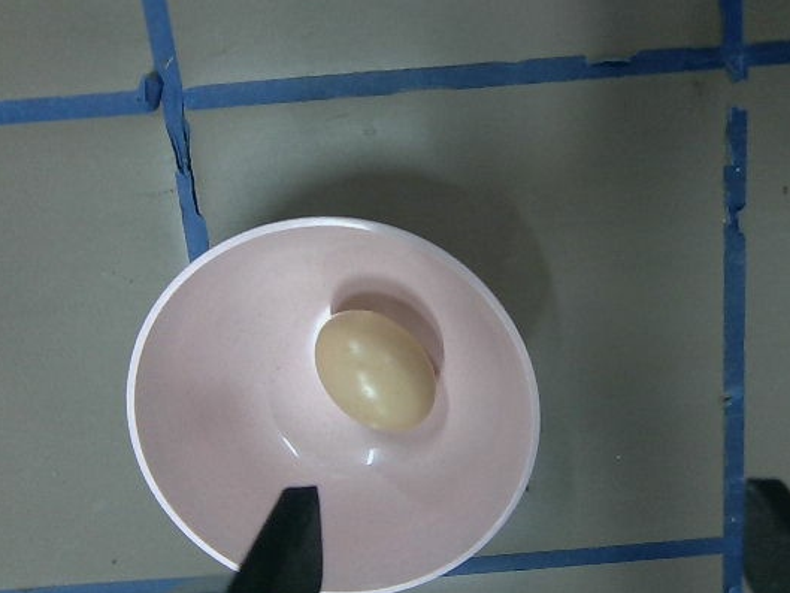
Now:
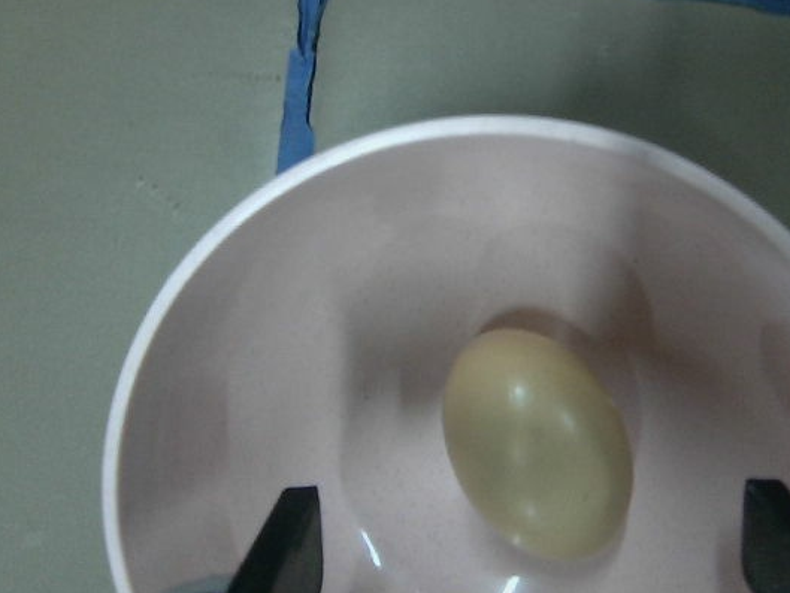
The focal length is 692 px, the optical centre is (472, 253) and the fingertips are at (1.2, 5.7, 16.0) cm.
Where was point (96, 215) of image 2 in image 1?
[82, 299]
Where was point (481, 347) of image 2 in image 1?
[328, 327]
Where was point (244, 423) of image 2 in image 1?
[204, 398]
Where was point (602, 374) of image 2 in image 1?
[408, 324]
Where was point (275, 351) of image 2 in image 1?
[209, 356]
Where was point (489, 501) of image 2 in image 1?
[354, 408]
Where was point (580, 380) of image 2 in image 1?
[390, 334]
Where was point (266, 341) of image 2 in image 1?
[204, 351]
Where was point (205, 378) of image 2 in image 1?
[174, 380]
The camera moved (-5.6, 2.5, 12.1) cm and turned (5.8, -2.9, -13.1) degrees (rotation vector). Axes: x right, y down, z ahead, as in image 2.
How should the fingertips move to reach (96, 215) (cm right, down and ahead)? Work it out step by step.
Same point in image 1: (82, 299)
Lens distortion: small
With the camera's turn undone = (82, 299) rotated by (-5.8, 2.9, 13.1) degrees = (117, 283)
Disparity in y = 283 - 215 = 68 px
Pixels from centre = 283 - 253 = 30 px
Depth = (focal length · move down - pixels from centre · move ahead) / disparity = (692 · 2.5 - 30 · 12.1) / 68 = (1730 - 363) / 68 = 1367 / 68 = 20.1 cm
Right of the camera = (x - centre x) · depth / focal length = (96 - 472) · 20.1 / 692 = -10.9 cm
Down from the camera = (y - centre y) · depth / focal length = (215 - 253) · 20.1 / 692 = -1.1 cm
Offset = (right, down, depth) - fingertips = (-10.9, -1.1, 20.1) - (1.2, 5.7, 16.0) = (-12.1, -6.8, 4.1) cm
Between the fingers? no
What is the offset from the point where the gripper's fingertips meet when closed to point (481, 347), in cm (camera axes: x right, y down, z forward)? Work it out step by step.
Same point in image 1: (328, 327)
Lens distortion: small
With the camera's turn undone = (328, 327) rotated by (-5.8, 2.9, 13.1) degrees = (341, 366)
Disparity in x = 341 - 481 = -140 px
Pixels from centre = 341 - 472 = -131 px
Depth = (focal length · move right - pixels from centre · move ahead) / disparity = (692 · (-5.6) - (-131) · 12.1) / (-140) = (-3875.2 - (-1585.1)) / (-140) = -2290.1 / (-140) = 16.4 cm
Right of the camera = (x - centre x) · depth / focal length = (481 - 472) · 16.4 / 692 = 0.2 cm
Down from the camera = (y - centre y) · depth / focal length = (347 - 253) · 16.4 / 692 = 2.2 cm
Offset = (right, down, depth) - fingertips = (0.2, 2.2, 16.4) - (1.2, 5.7, 16.0) = (-1.0, -3.5, 0.4) cm
Between the fingers? no
